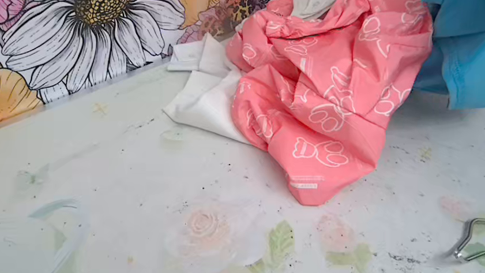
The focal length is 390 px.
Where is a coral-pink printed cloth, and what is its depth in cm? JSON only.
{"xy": [325, 82], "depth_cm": 46.2}
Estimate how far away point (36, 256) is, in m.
0.428
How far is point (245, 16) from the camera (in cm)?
86.4
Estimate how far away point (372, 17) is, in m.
0.542
